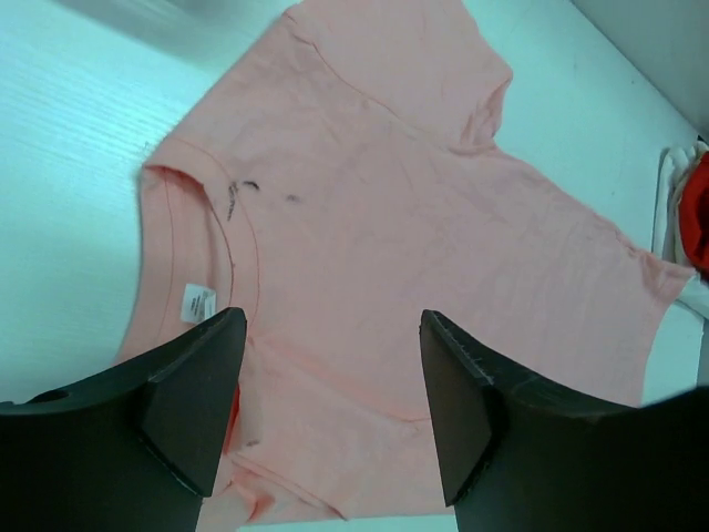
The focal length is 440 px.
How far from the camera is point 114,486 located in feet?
0.229

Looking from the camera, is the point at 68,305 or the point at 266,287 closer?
the point at 68,305

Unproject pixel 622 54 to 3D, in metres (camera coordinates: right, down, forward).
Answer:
(0.354, -0.276, 0.552)

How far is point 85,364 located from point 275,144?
0.615ft

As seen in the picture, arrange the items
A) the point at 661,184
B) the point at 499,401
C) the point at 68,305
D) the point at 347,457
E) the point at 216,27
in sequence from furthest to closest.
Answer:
the point at 661,184 > the point at 347,457 > the point at 216,27 > the point at 68,305 > the point at 499,401

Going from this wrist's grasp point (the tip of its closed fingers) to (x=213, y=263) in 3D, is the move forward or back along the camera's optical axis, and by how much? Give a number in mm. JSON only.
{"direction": "forward", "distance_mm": 143}

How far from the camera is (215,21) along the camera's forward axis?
289mm

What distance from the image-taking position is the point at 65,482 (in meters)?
0.060

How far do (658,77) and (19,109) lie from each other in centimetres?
71.5

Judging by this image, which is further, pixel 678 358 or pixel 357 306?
pixel 678 358

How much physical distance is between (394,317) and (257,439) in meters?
0.146

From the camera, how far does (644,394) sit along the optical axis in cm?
59.8

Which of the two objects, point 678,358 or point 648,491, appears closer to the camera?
point 648,491

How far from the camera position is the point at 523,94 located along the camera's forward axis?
45.3cm

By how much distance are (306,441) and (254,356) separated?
0.081m

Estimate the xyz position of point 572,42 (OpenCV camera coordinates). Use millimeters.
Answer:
(260, -262, 495)

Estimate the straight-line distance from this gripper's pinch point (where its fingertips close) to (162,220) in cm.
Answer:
17.4

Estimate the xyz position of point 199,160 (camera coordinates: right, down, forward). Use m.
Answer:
(-0.096, -0.072, 0.285)

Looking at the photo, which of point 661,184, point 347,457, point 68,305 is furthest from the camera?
point 661,184

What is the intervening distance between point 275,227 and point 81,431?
0.850ft

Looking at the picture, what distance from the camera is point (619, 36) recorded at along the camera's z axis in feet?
1.742

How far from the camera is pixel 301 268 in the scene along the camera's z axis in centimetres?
32.5

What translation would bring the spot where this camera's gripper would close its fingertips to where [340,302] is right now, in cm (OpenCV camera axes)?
(0.1, 0.8, 19.3)

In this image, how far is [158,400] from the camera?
0.279 feet

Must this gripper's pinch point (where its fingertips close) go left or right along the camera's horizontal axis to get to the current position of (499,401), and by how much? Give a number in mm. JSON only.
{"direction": "right", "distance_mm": 32}

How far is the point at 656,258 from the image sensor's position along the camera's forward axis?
0.595 meters

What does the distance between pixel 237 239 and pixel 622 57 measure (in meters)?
0.558
